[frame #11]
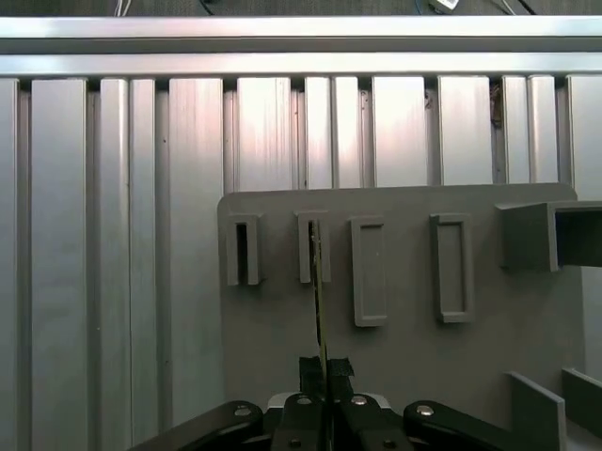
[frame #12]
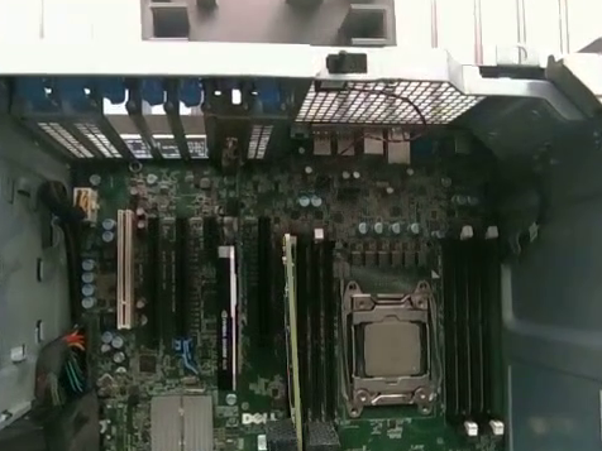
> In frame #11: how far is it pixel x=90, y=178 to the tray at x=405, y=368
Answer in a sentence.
Measured point to point, pixel x=90, y=178 and the tray at x=405, y=368 are 8.3 inches apart.
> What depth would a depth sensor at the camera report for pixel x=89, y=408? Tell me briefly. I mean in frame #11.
The range from the camera to pixel x=89, y=408 is 8.2 inches.
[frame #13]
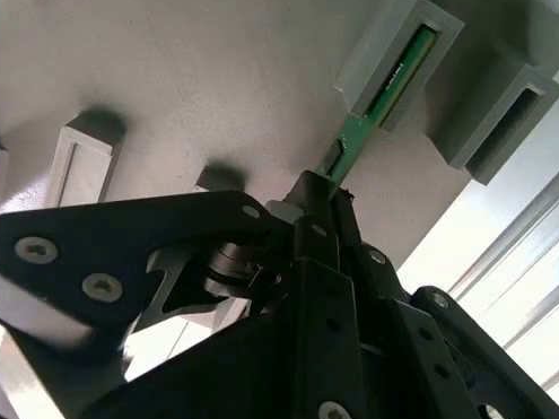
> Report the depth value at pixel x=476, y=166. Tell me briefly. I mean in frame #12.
The photo places pixel x=476, y=166 at a depth of 16.2 inches.
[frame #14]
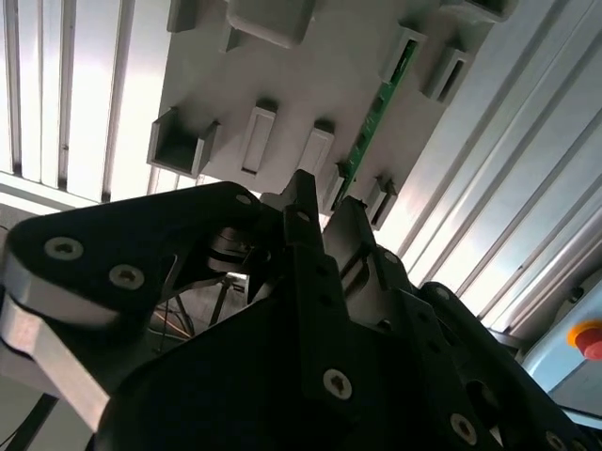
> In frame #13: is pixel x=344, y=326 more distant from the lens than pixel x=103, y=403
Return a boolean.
True
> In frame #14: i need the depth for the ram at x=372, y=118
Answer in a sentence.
The ram at x=372, y=118 lies at roughly 10.8 inches from the camera.
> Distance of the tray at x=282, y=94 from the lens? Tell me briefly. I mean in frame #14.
The scene depth at the tray at x=282, y=94 is 11.1 inches.
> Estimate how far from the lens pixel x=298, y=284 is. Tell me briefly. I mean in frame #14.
The z-distance from the camera to pixel x=298, y=284 is 3.4 inches.
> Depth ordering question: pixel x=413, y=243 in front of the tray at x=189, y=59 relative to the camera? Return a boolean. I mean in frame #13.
False
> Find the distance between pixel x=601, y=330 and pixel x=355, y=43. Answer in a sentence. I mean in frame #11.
The actual distance between pixel x=601, y=330 and pixel x=355, y=43 is close to 8.8 inches.
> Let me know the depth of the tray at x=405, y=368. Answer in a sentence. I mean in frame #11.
The camera sees the tray at x=405, y=368 at a depth of 8.2 inches.
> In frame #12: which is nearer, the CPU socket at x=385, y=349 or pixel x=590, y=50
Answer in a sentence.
Of the CPU socket at x=385, y=349 and pixel x=590, y=50, the one in front from the camera's view is pixel x=590, y=50.
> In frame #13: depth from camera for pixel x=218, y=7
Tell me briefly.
The distance between the lens and pixel x=218, y=7 is 5.5 inches.
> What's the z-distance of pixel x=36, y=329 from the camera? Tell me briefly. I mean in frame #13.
The range from the camera to pixel x=36, y=329 is 2.7 inches.
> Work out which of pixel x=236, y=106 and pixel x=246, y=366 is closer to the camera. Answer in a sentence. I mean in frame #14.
Of pixel x=236, y=106 and pixel x=246, y=366, the camera is closer to pixel x=246, y=366.
